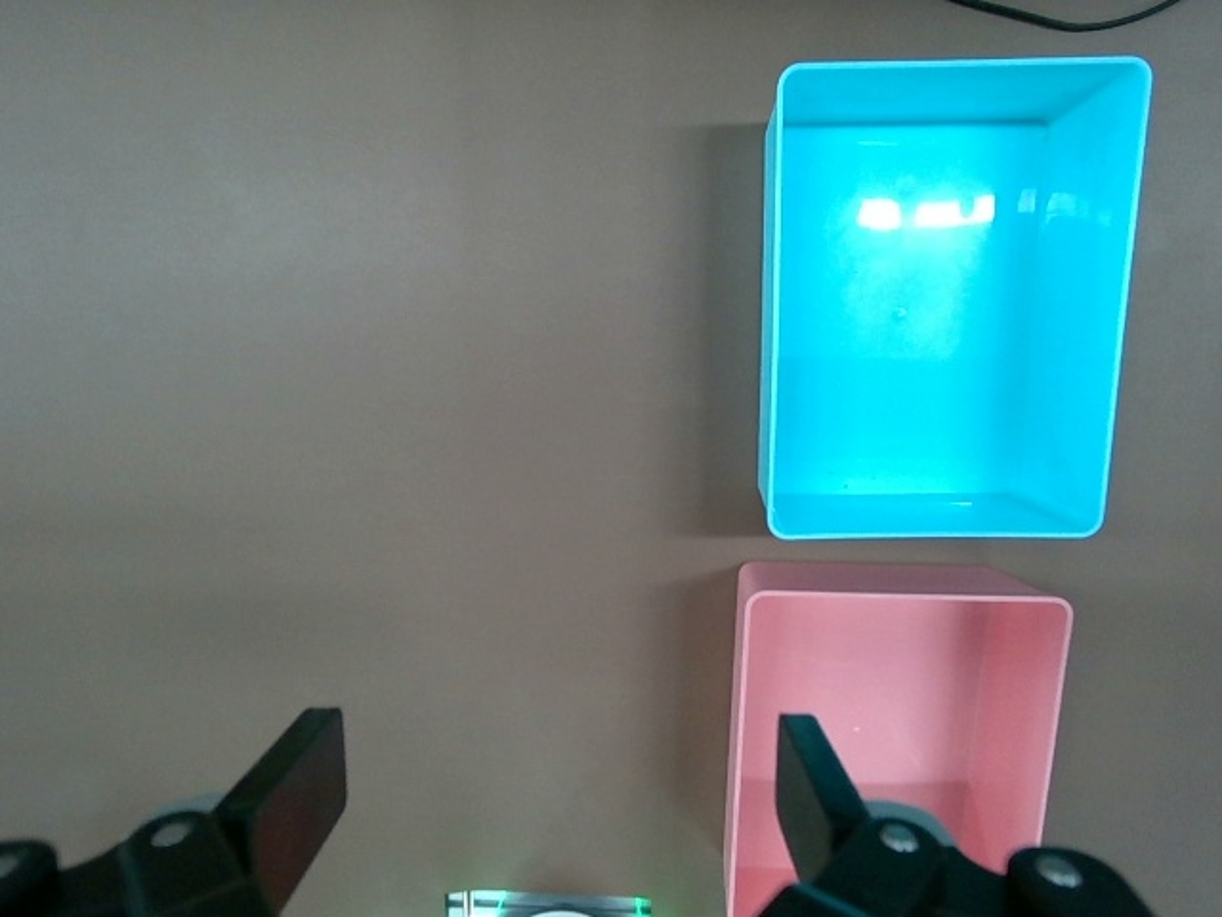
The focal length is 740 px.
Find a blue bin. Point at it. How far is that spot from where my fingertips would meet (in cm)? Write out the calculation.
Where the fingertips would meet: pixel (566, 730), depth ≈ 16.4 cm
Blue bin: pixel (934, 287), depth ≈ 59.7 cm
Ahead = object depth - fingertip depth = 59.7 - 16.4 = 43.3 cm
Right of the fingertips ≈ 27.0 cm
Down from the fingertips ≈ -20.1 cm
Distance = √(ahead² + right² + down²) = √(43.3² + 27.0² + (-20.1)²) = 54.8 cm
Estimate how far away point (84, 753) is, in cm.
69.1
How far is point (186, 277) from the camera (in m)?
0.607
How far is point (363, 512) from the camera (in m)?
0.640
